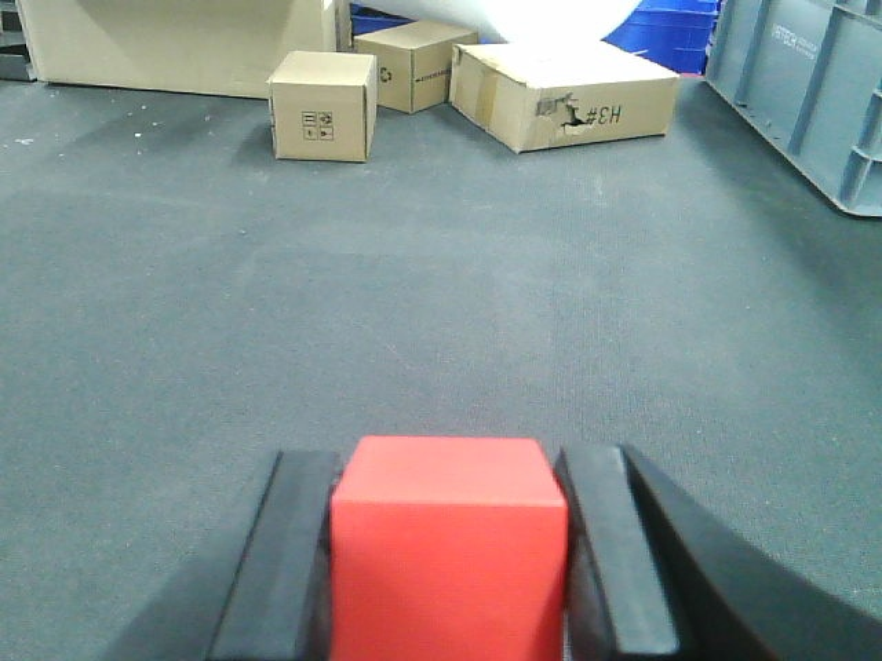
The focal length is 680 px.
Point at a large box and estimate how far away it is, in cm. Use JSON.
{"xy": [207, 47], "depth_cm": 100.1}
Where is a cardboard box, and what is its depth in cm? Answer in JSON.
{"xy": [538, 97], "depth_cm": 86.1}
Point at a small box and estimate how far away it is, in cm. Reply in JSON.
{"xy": [323, 92], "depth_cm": 80.1}
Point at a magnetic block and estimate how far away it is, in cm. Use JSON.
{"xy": [448, 526], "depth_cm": 9.4}
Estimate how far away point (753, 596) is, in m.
0.078
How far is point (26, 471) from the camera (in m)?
0.413
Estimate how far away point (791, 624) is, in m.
0.074
